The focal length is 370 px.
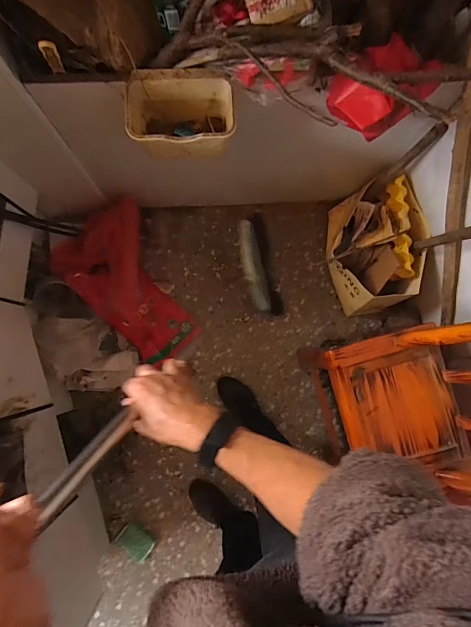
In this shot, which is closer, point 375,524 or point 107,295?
point 375,524

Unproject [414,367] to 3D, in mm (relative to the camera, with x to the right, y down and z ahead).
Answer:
(444, 135, 908)

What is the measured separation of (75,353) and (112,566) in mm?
704

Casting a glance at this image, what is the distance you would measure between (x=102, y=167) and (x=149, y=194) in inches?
6.80

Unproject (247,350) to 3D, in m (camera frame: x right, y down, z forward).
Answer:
(0.043, 0.128, 1.265)

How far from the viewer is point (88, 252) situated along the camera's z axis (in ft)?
3.74

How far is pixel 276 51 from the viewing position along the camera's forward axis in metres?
0.60

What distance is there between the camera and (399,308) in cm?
122.9

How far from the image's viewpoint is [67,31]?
62.4 centimetres

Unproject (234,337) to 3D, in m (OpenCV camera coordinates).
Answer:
(-0.003, 0.084, 1.265)

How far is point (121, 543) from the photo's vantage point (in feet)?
3.87

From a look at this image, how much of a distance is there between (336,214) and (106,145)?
78.0 centimetres

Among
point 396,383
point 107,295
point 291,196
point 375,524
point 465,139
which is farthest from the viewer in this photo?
point 291,196

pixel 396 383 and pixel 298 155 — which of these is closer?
pixel 396 383

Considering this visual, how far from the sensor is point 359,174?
120.2cm

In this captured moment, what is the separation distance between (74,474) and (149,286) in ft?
3.12

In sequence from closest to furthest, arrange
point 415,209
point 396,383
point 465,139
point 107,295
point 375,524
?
1. point 375,524
2. point 465,139
3. point 396,383
4. point 415,209
5. point 107,295

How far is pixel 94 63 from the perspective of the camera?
673 mm

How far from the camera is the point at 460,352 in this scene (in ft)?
3.49

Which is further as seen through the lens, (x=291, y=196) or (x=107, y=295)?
(x=291, y=196)

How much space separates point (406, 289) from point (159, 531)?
1.07 meters

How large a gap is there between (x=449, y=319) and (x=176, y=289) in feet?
2.79

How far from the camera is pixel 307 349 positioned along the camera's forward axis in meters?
1.25
